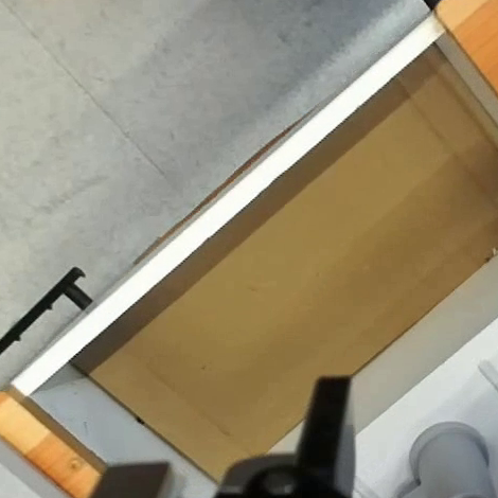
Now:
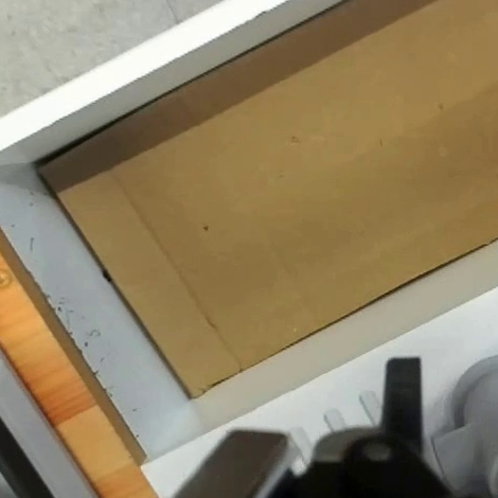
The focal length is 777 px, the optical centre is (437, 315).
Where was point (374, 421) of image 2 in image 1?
[357, 493]
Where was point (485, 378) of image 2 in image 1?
[431, 443]
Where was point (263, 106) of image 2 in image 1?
[222, 272]
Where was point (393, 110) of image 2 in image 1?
[319, 249]
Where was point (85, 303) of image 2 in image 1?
[132, 453]
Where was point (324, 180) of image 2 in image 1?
[281, 311]
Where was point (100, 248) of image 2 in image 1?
[129, 403]
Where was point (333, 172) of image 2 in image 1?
[286, 304]
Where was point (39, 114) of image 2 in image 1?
[70, 345]
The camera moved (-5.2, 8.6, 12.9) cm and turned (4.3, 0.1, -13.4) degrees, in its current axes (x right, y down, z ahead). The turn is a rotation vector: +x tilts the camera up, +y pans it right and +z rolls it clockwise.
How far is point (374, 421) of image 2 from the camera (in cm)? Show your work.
Match in image 1: (357, 493)
Lens distortion: small
Without the rotation = (357, 493) rotated by (-4.3, -0.1, 13.4) degrees = (307, 531)
Shift in y = 531 - 421 = 110 px
Pixels from centre = 531 - 315 = 216 px
Depth = (focal length · move down - pixels from centre · move ahead) / shift = (777 · 8.6 - 216 · 12.9) / 110 = (6682.2 - 2786.4) / 110 = 3895.8 / 110 = 35.4 cm
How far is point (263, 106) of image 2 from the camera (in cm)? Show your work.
Match in image 1: (222, 272)
Lens distortion: small
Without the rotation = (222, 272) rotated by (-4.3, -0.1, 13.4) degrees = (230, 281)
Shift in y = 281 - 106 = 175 px
Pixels from centre = 281 - 315 = -34 px
Depth = (focal length · move down - pixels from centre · move ahead) / shift = (777 · 8.6 - (-34) · 12.9) / 175 = (6682.2 - (-438.6)) / 175 = 7120.8 / 175 = 40.7 cm
